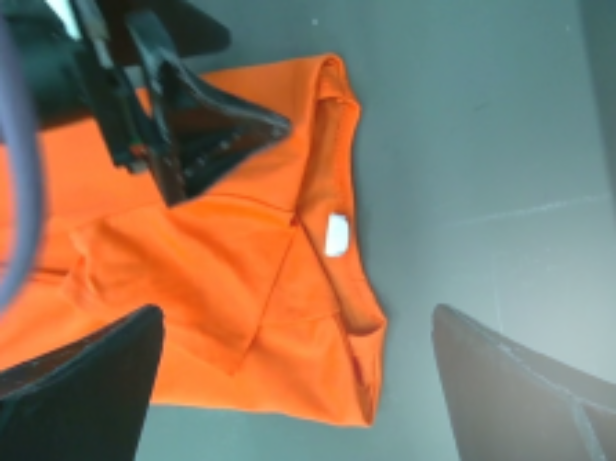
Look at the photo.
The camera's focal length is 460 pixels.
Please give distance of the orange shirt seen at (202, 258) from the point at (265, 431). 13.3 cm
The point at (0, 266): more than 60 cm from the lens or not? no
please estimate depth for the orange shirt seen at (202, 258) 31.3 cm
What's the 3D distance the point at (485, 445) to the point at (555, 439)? 3.1 cm
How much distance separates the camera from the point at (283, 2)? 30.9 cm
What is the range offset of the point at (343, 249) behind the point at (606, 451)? 23.1 cm
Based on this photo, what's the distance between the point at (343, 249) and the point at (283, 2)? 16.8 cm
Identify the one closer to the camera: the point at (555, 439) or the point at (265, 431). the point at (555, 439)
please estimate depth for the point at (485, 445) 10.3 cm
